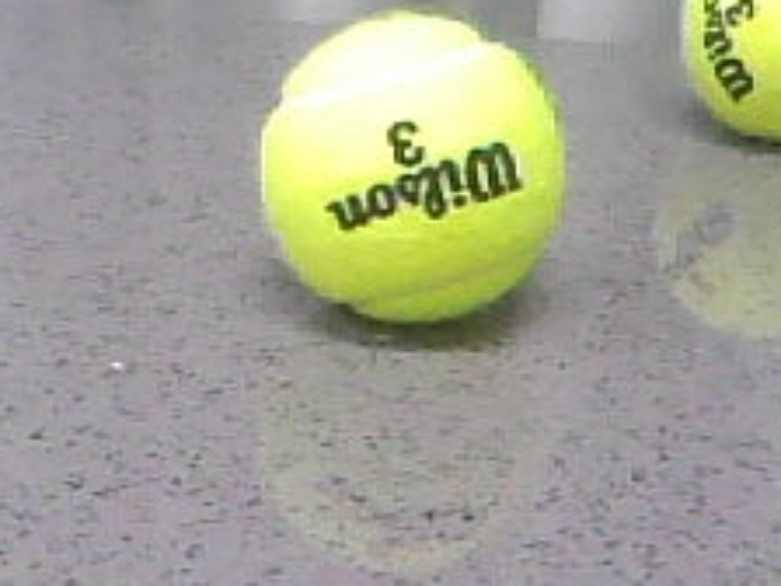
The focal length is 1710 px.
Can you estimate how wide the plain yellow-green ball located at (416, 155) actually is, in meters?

around 0.064 meters

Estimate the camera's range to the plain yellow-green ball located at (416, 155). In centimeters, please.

around 35.0 centimeters

